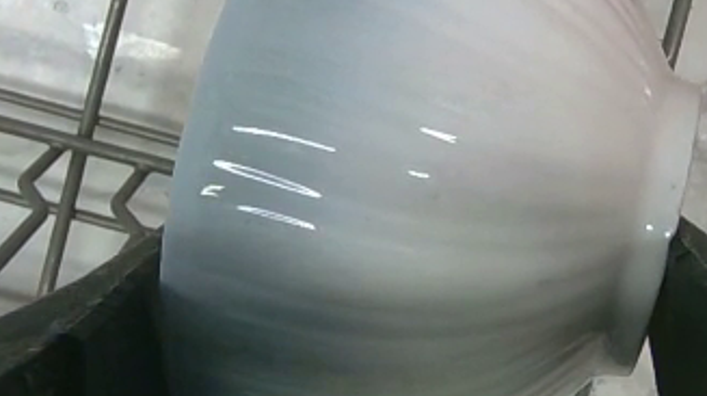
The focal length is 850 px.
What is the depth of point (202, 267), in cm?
11.1
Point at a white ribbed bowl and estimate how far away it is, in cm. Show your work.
Pixel: (437, 143)
Opposite edges: (192, 109), (664, 244)
Span in pixels = √((664 − 192)² + (244 − 109)²) = 491 px
Real span ≈ 7.0 cm
Depth = focal length × real span / span in pixels = 850 × 7.0 / 491 = 12.1 cm
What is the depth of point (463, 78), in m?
0.114
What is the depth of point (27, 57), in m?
0.282
